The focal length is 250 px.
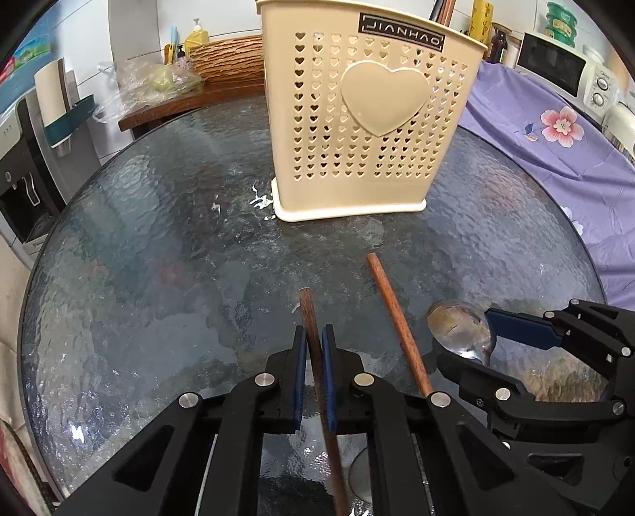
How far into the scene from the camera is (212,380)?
0.373 ft

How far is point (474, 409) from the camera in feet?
0.344

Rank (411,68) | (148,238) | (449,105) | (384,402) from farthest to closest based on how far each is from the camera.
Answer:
(148,238) > (449,105) > (411,68) > (384,402)

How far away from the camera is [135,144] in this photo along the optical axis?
0.305 m

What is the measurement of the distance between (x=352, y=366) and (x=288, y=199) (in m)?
0.126

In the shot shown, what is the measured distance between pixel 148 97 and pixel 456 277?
2.720ft

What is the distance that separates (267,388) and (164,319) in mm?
102

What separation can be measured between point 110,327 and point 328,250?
0.556 feet

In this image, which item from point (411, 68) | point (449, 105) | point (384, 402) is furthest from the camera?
point (449, 105)

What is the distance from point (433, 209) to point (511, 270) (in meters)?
0.096

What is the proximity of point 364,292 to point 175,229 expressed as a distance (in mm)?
157

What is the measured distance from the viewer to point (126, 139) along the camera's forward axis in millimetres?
546

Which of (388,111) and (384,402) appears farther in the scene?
(388,111)

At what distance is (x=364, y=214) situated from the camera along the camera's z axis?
0.198m

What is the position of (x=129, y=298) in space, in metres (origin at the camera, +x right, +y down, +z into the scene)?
(-0.136, 0.028, 0.139)

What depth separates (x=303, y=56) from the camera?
0.306 ft

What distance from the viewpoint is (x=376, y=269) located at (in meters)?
0.157

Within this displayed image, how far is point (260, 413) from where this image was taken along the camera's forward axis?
0.215 ft

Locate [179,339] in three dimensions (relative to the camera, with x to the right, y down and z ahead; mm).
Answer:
(-83, 48, 126)

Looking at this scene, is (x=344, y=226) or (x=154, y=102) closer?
(x=344, y=226)

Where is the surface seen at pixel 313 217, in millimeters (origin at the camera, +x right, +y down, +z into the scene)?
(-3, -31, 187)

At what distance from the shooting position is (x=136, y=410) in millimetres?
94

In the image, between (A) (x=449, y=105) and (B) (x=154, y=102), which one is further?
(B) (x=154, y=102)
